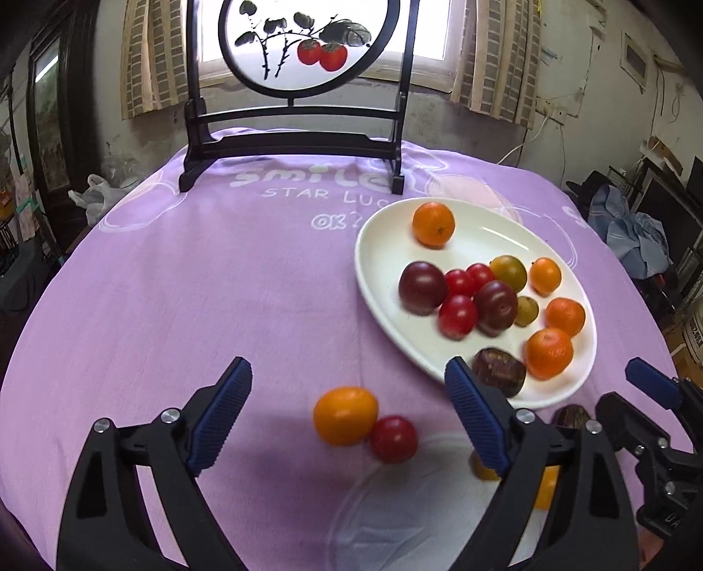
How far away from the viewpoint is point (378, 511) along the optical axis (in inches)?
4.65

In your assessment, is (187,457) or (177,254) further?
(177,254)

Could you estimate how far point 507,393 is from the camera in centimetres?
14.5

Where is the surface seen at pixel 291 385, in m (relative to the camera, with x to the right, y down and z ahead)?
(-0.038, 0.065, 0.172)

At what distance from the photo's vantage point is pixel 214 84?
72.7 centimetres

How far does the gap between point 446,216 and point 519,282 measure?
9.8cm

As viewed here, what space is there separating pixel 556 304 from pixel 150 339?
0.36m

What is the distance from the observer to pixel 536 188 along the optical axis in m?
0.43

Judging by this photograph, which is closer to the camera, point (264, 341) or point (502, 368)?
point (502, 368)

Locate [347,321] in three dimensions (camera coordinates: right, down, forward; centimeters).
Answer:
(0.0, 2.5, 21.0)

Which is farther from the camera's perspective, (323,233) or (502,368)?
(323,233)

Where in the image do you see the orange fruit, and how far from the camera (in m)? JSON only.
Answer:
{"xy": [345, 415], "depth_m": 0.134}

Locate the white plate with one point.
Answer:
(374, 281)

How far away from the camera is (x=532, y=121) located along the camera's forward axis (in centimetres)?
66.3

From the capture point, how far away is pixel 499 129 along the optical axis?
2.726 ft

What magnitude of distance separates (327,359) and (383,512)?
11.3cm

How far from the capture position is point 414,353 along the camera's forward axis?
15.4 cm

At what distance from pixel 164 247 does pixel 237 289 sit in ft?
0.40

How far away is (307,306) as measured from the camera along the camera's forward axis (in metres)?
0.22
